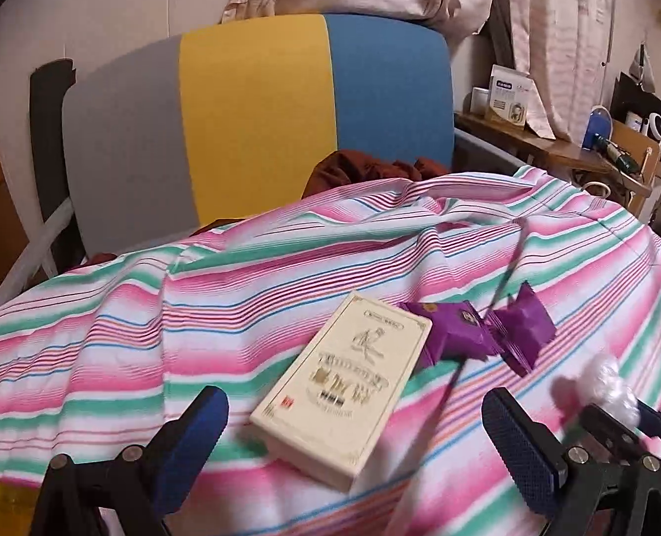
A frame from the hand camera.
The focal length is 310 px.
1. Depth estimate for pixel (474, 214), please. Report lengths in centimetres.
Around 34.8 cm
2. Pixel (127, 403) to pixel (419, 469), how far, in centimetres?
Around 19.6 cm
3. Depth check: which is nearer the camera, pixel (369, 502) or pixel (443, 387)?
Pixel (369, 502)
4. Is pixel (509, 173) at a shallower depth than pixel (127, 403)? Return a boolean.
False
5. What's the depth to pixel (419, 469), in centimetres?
Around 12.8 cm
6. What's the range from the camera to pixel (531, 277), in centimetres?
Around 25.5 cm
